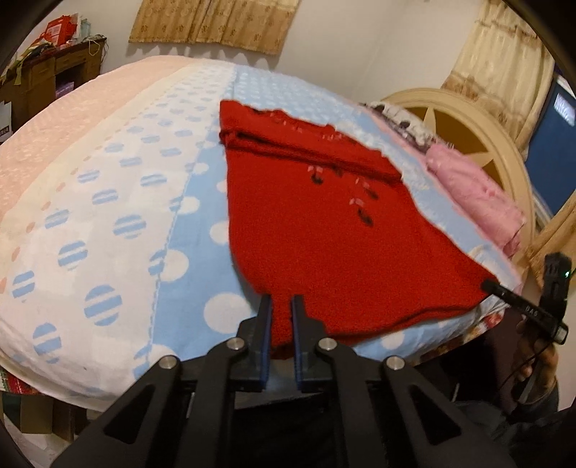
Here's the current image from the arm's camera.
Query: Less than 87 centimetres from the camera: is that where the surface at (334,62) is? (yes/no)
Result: No
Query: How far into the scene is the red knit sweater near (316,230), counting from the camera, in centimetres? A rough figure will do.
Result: 20 centimetres
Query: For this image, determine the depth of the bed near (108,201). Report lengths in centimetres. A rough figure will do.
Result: 16 centimetres
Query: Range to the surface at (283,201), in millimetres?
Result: 221 millimetres
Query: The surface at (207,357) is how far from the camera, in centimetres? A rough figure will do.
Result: 7 centimetres
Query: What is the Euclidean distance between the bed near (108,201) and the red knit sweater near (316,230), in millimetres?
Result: 202 millimetres
